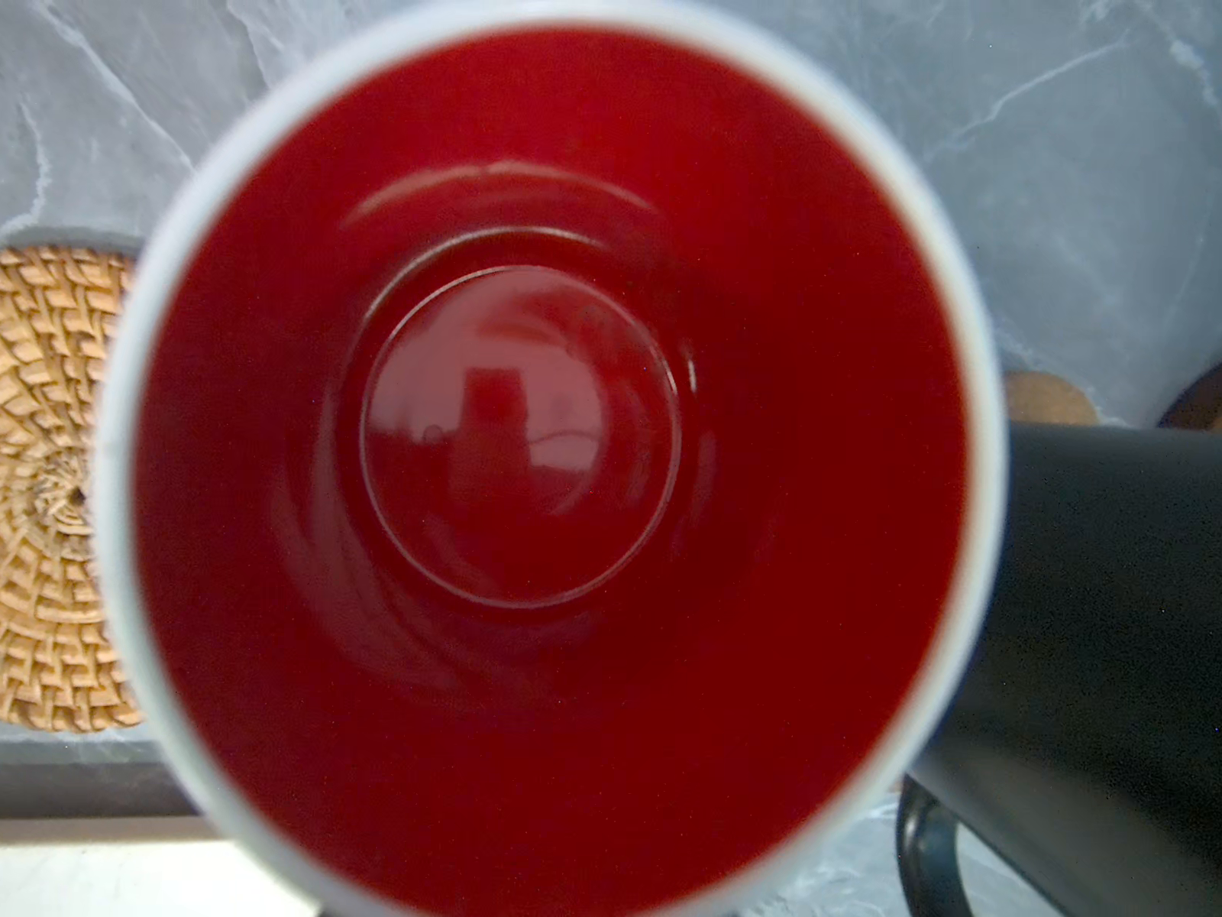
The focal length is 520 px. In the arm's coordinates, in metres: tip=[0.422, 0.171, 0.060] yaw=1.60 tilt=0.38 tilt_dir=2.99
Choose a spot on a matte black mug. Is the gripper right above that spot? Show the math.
Matte black mug: pixel (1129, 635)
Spot straight below the gripper: (518, 629)
Error right in the picture ≈ 0.075 m
Error up in the picture ≈ 0.030 m
Picture right, in the arm's axes = (cos(yaw), sin(yaw)) = (cos(1.60), sin(1.60)) = (-0.029, 1.000)
Picture up, in the arm's axes = (-sin(yaw), cos(yaw)) = (-1.000, -0.029)
Move = error right · picture right + error up · picture up = 0.075 · (-0.029, 1.000) + 0.030 · (-1.000, -0.029) = (-0.032, 0.074) m
Target = tip + move = (0.422, 0.171) + (-0.032, 0.074) = (0.390, 0.245) m
Length of the move = √((-0.032)² + 0.074²) = 0.081 m
Lined up (within 0.02 m)? 0.081 ≥ 0.02, so no
